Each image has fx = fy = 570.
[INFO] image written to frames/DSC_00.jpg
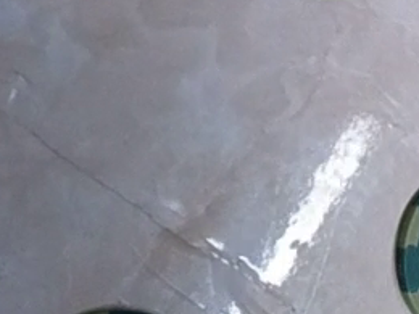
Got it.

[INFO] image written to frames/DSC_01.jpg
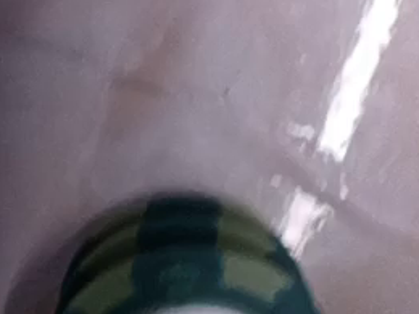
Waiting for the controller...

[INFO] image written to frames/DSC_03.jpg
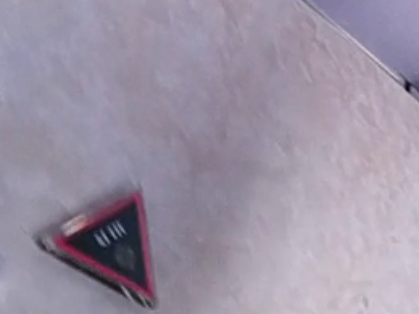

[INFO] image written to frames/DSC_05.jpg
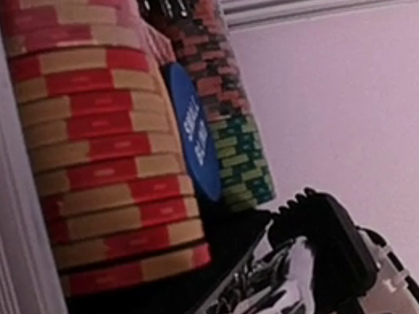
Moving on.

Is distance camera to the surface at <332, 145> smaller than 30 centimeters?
no

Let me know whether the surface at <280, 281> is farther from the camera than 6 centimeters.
yes

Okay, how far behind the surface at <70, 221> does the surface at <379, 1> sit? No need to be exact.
63 centimeters

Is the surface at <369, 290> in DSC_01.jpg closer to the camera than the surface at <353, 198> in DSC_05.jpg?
yes

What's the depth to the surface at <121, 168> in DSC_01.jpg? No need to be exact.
9 centimeters

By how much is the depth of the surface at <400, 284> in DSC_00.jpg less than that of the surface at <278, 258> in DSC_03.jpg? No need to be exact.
24 centimeters

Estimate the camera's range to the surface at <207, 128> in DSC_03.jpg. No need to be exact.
38 centimeters

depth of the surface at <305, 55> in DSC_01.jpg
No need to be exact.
9 centimeters

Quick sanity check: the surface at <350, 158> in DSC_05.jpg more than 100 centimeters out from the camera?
no

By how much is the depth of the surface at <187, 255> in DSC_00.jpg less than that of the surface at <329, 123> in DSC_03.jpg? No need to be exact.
34 centimeters

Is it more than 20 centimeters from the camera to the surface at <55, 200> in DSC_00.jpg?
no

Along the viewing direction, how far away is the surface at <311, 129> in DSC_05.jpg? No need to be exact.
69 centimeters

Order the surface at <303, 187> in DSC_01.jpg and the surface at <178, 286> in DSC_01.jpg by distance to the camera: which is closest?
the surface at <178, 286> in DSC_01.jpg

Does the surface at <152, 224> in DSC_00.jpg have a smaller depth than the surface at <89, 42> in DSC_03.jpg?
yes

